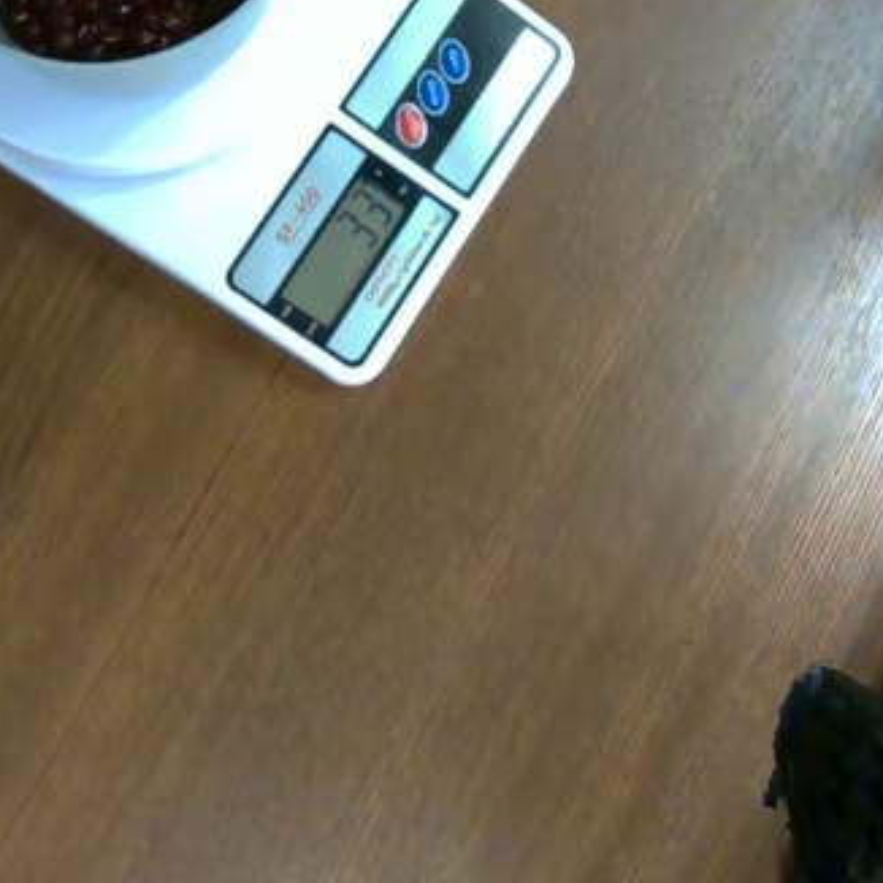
Operator: How far away from the fingertips is the scale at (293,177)?
Robot: ~23.9 cm
Operator: vertical gripper-frame offset to the bowl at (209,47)?
Robot: up 5.1 cm
Operator: Tell me whether the bowl is left or right of the end effector.
Robot: left
Operator: how far away is the bowl from the camera in this shot
Robot: ~25.4 cm
